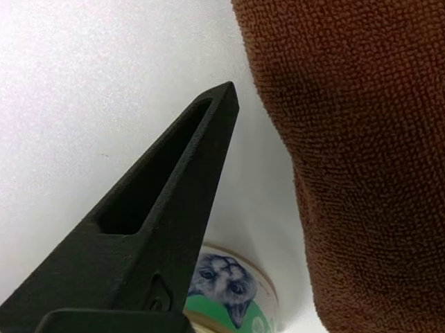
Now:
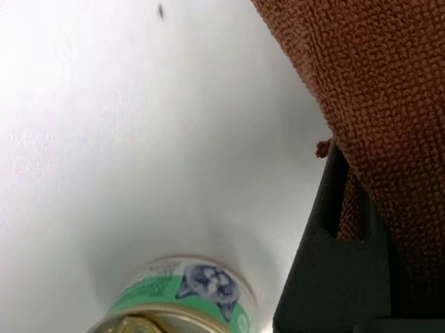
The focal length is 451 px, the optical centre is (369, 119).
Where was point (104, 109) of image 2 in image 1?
[84, 63]
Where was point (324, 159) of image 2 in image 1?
hidden
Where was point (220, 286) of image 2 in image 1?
[231, 282]
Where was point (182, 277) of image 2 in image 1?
hidden
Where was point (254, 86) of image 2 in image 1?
hidden
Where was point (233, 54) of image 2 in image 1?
out of view
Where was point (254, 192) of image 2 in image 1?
[271, 169]
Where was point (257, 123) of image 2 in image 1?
hidden
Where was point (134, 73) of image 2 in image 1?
[115, 16]
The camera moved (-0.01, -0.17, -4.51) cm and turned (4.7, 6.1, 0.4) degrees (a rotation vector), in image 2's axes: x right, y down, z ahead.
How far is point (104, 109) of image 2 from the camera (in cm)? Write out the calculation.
In image 1: (84, 63)
Lens distortion: small
With the camera's turn undone = (84, 63) rotated by (-4.7, -6.1, -0.4) degrees = (14, 100)
Shift in x = 14 - 104 = -90 px
Pixels from centre = 14 - 369 = -355 px
Depth = (focal length · move right - pixels from centre · move ahead) / shift = (451 · (-0.01) - (-355) · (-4.51)) / (-90) = (-4.51 - 1601.05) / (-90) = -1605.56 / (-90) = 17.8 cm
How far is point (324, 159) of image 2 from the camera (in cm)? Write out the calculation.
In image 1: hidden, so can't triangulate
Estimated depth ≈ 19.0 cm
